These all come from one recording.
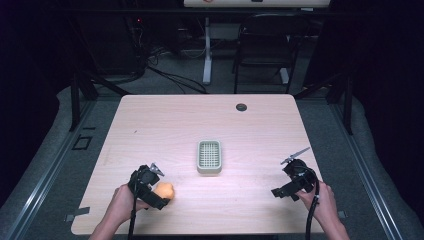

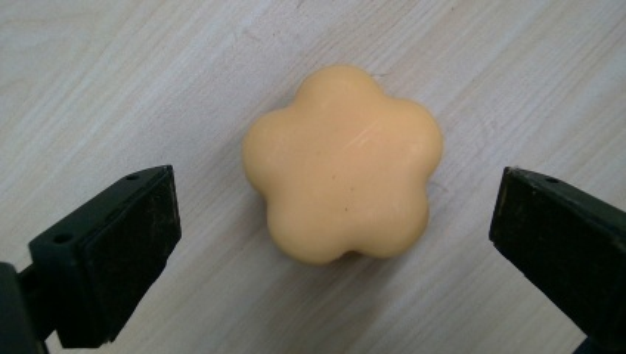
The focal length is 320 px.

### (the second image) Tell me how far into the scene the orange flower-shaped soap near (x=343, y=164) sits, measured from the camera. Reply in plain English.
It's 9.5cm away.

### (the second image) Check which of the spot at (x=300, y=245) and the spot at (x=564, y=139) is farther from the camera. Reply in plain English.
The spot at (x=564, y=139), by depth.

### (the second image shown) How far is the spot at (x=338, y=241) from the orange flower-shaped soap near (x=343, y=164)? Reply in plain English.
The distance is about 2.3cm.

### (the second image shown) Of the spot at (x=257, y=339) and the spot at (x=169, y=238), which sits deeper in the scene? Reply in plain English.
The spot at (x=257, y=339) is the more distant one.

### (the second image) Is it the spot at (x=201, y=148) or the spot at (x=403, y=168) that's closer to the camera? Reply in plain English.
That would be the spot at (x=403, y=168).

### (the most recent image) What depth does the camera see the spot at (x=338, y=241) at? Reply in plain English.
9.4cm.

